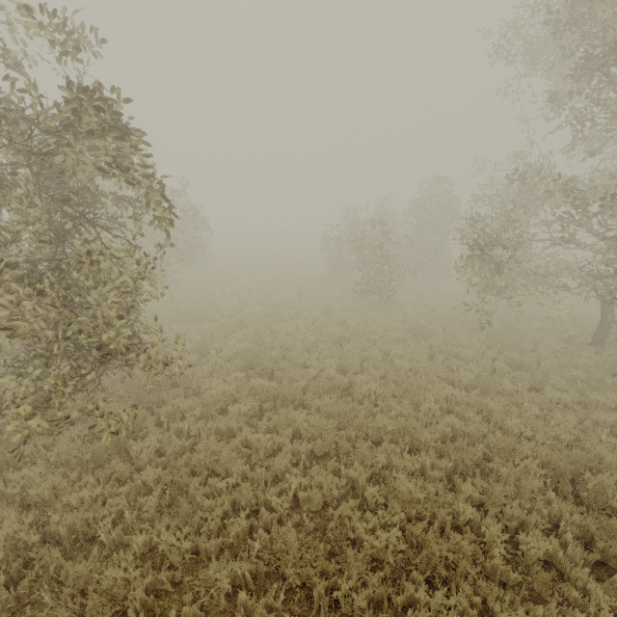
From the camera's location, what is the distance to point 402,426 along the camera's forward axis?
6902 mm

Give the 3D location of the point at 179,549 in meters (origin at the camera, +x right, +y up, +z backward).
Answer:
(-1.90, -3.56, -4.54)

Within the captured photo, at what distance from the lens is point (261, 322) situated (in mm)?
12977

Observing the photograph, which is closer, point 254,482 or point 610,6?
point 254,482

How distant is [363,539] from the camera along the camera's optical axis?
4.75 m

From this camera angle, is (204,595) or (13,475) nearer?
(204,595)

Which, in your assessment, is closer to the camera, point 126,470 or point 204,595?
point 204,595

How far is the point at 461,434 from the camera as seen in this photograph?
7172 mm

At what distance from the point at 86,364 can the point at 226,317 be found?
8.50m

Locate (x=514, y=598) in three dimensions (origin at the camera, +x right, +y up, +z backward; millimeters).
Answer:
(2882, -4057, -4320)

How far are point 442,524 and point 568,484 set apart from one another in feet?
9.48

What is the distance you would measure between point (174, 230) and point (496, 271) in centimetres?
1482

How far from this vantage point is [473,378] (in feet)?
31.8

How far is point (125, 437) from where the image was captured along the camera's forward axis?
6727mm

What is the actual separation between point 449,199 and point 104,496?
22.5 m

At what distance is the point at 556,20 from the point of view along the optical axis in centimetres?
781

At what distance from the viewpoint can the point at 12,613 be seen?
12.8 feet

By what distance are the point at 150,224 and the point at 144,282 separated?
14.5m

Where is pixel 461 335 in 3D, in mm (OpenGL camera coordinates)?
(6400, -1110, -12922)

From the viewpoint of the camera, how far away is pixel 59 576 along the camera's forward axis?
4.32m

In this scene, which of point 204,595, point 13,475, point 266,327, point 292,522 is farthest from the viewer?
point 266,327

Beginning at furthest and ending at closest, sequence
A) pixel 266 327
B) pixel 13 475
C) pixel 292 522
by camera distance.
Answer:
pixel 266 327 > pixel 13 475 > pixel 292 522

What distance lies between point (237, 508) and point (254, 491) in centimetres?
40
